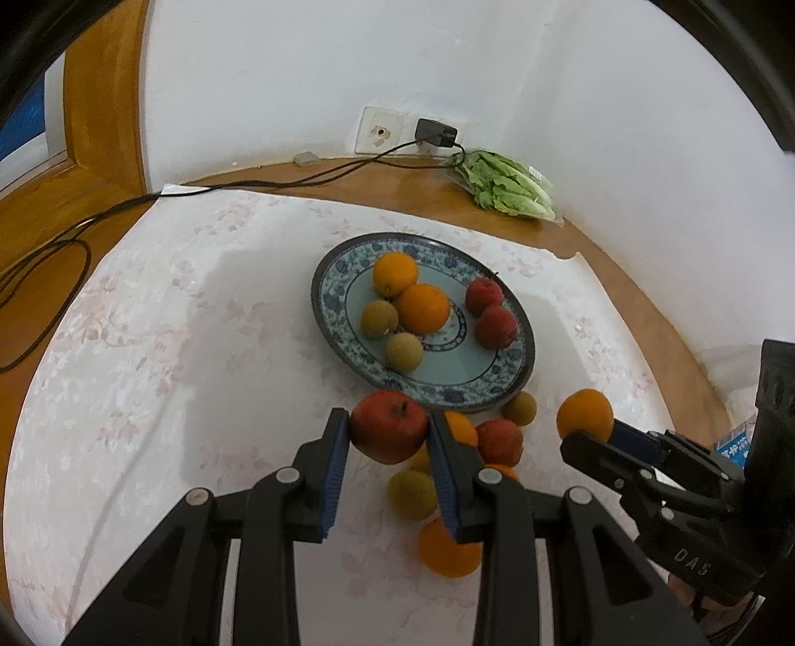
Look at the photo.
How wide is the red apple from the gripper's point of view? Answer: 2.9 cm
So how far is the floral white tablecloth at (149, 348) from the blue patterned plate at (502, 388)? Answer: 23.8 cm
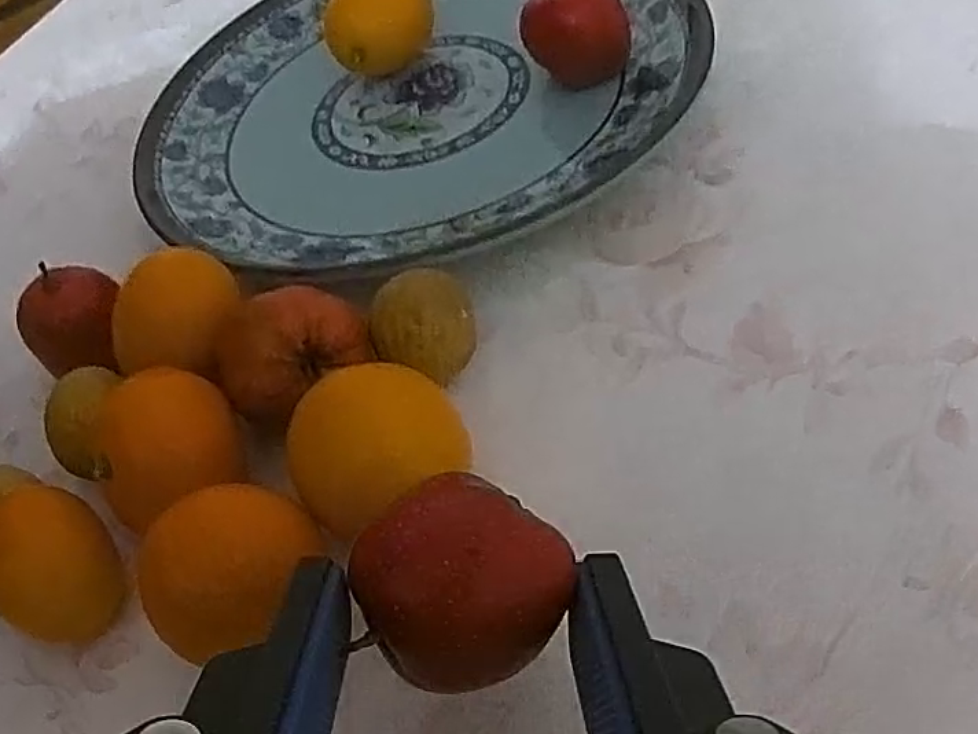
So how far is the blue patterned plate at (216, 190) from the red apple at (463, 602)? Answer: 17.3 cm
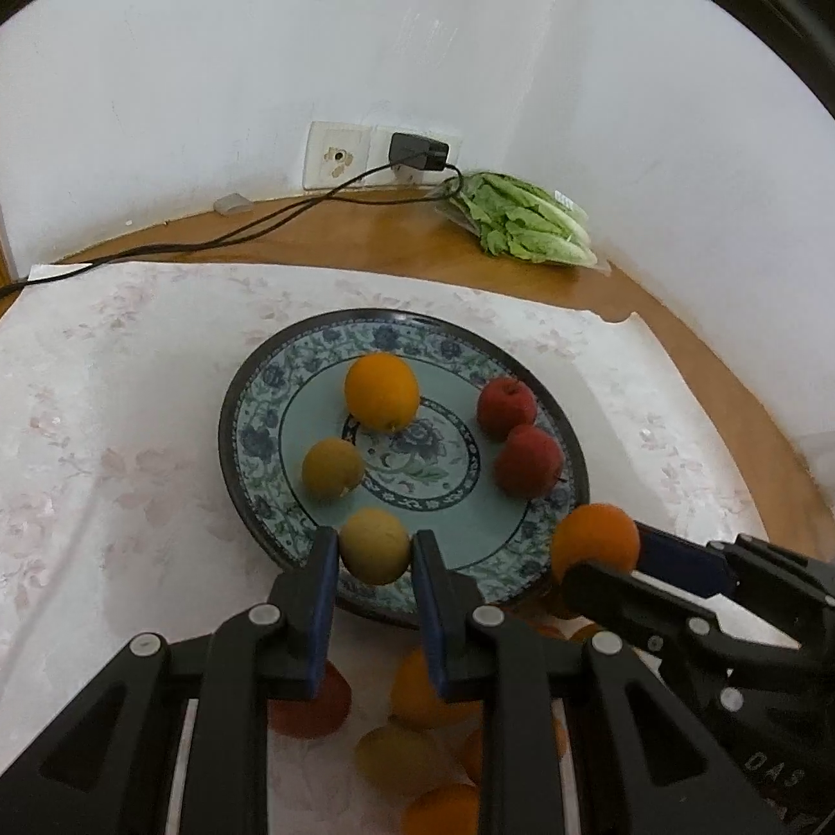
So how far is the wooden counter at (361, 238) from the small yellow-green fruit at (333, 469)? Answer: 27.9 cm
